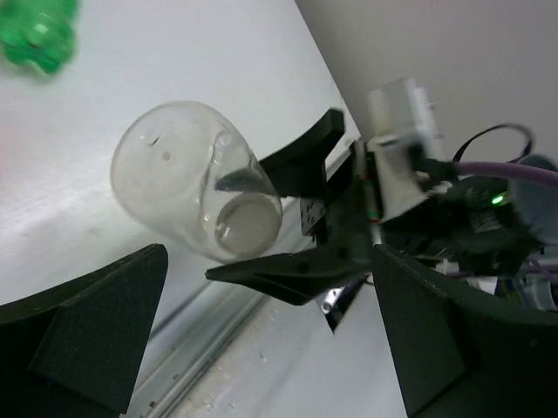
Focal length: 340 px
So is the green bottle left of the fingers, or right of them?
left

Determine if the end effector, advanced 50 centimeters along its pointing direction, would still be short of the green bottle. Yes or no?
no

